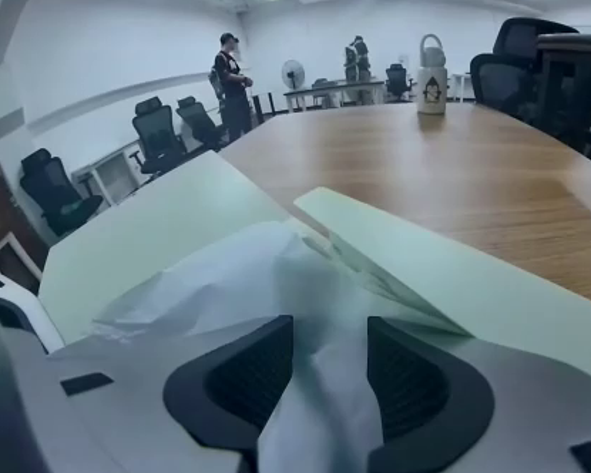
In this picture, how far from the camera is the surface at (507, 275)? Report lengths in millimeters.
Its depth is about 63 mm.

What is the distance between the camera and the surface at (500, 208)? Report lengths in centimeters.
The depth is 15.3 cm.

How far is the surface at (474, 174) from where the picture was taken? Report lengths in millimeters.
The depth is 204 mm.

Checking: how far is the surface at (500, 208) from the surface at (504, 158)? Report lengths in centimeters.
It's about 15.1 cm.

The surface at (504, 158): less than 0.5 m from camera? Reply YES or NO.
YES

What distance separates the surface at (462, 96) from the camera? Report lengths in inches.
The camera is 133.0 in from the surface at (462, 96).

